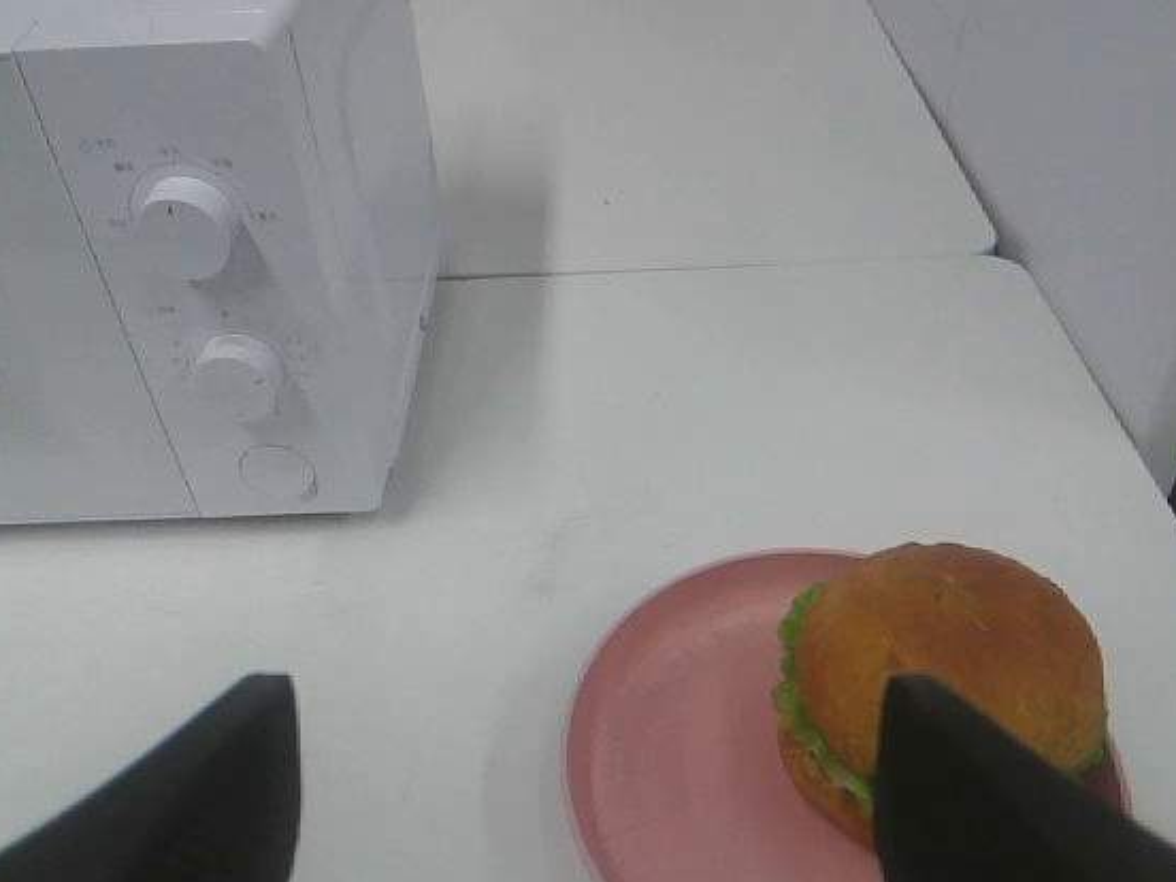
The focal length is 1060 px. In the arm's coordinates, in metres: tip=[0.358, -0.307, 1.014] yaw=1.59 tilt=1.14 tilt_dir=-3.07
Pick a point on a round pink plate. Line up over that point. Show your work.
Round pink plate: pixel (667, 789)
Where the gripper would land: below the image
Error right in the image ≈ 0.008 m
Error up in the image ≈ 0.145 m
Image right, in the arm's axes = (cos(yaw), sin(yaw)) = (cos(1.59), sin(1.59)) = (-0.019, 1.000)
Image up, in the arm's axes = (-sin(yaw), cos(yaw)) = (-1.000, -0.019)
Move = error right · image right + error up · image up = 0.008 · (-0.019, 1.000) + 0.145 · (-1.000, -0.019) = (-0.145, 0.005) m
Goal = tip + move = (0.358, -0.307) + (-0.145, 0.005) = (0.213, -0.302) m
Length of the move = √((-0.145)² + 0.005²) = 0.145 m
Lined up to begin with (within 0.02 m)? 0.145 ≥ 0.02, so no
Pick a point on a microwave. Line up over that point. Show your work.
Microwave: pixel (167, 237)
Where the gripper would land: below the image
Error right in the image ≈ -0.173 m
Error up in the image ≈ 0.298 m
Image right, in the arm's axes = (cos(yaw), sin(yaw)) = (cos(1.59), sin(1.59)) = (-0.019, 1.000)
Image up, in the arm's axes = (-sin(yaw), cos(yaw)) = (-1.000, -0.019)
Move = error right · image right + error up · image up = -0.173 · (-0.019, 1.000) + 0.298 · (-1.000, -0.019) = (-0.295, -0.179) m
Goal = tip + move = (0.358, -0.307) + (-0.295, -0.179) = (0.063, -0.486) m
Length of the move = √((-0.295)² + (-0.179)²) = 0.345 m
Lined up to begin with (within 0.02 m)? 0.345 ≥ 0.02, so no
